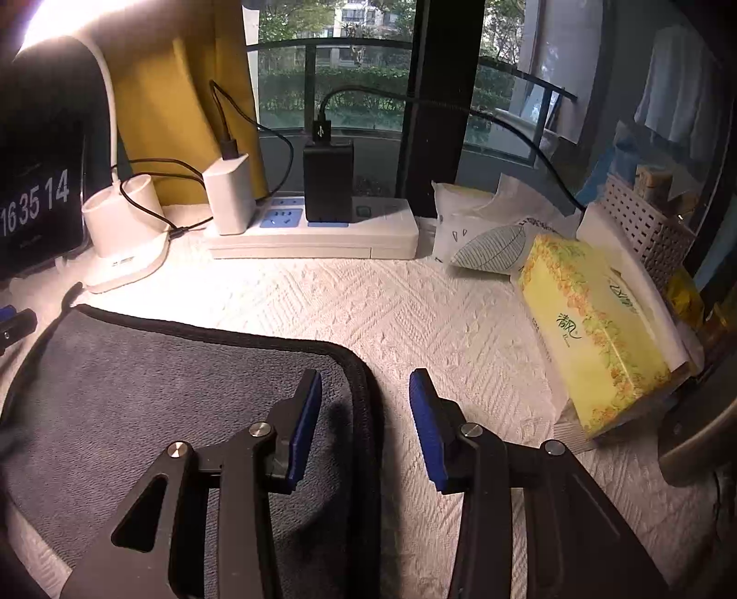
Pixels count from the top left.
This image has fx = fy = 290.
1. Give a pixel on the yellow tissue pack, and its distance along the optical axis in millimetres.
x=591, y=332, 111 mm
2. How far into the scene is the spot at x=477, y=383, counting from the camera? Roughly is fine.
162 mm.
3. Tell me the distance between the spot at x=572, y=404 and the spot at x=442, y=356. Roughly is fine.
90 mm.
